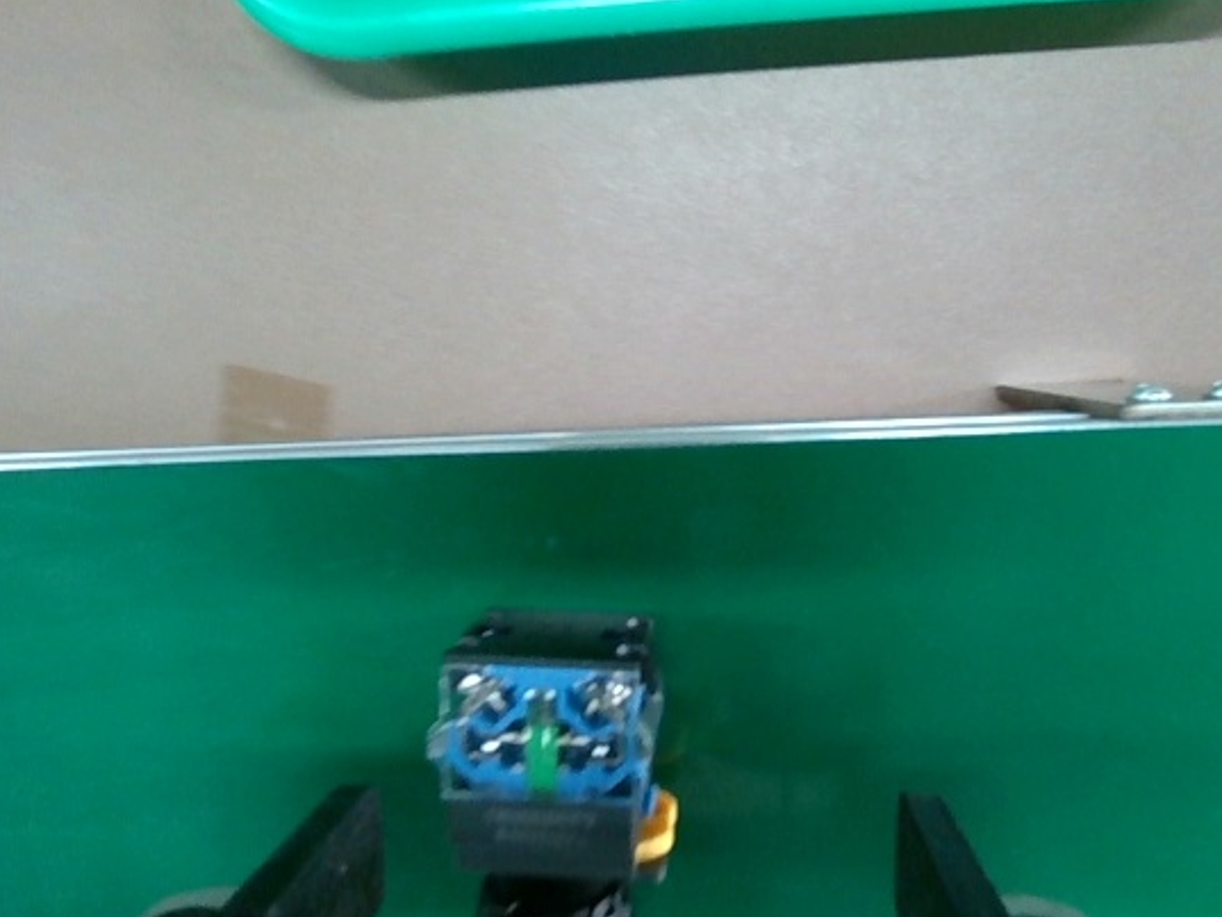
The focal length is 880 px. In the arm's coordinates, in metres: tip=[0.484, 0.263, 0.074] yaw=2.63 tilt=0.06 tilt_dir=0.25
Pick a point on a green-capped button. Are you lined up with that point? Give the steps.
Green-capped button: at (545, 765)
Going straight down, the gripper lands at: (646, 813)
Error right in the picture ≈ -0.013 m
Error up in the picture ≈ 0.020 m
Picture right, in the arm's axes = (cos(yaw), sin(yaw)) = (cos(2.63), sin(2.63)) = (-0.872, 0.490)
Picture up, in the arm's axes = (-sin(yaw), cos(yaw)) = (-0.490, -0.872)
Move = error right × picture right + error up × picture up = -0.013 × (-0.872, 0.490) + 0.020 × (-0.490, -0.872) = (0.002, -0.024) m
Goal = tip + move = (0.484, 0.263) + (0.002, -0.024) = (0.486, 0.239) m
Length of the move = √(0.002² + (-0.024)²) = 0.024 m
Lined up (within 0.02 m)? 0.024 ≥ 0.02, so no
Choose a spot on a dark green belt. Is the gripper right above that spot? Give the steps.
Dark green belt: at (1063, 672)
Going straight down, the gripper lands at: (646, 813)
Error right in the picture ≈ 0.079 m
Error up in the picture ≈ 0.025 m
Picture right, in the arm's axes = (cos(yaw), sin(yaw)) = (cos(2.63), sin(2.63)) = (-0.872, 0.490)
Picture up, in the arm's axes = (-sin(yaw), cos(yaw)) = (-0.490, -0.872)
Move = error right × picture right + error up × picture up = 0.079 × (-0.872, 0.490) + 0.025 × (-0.490, -0.872) = (-0.081, 0.017) m
Goal = tip + move = (0.484, 0.263) + (-0.081, 0.017) = (0.403, 0.280) m
Length of the move = √((-0.081)² + 0.017²) = 0.083 m
Lined up (within 0.02 m)? 0.083 ≥ 0.02, so no
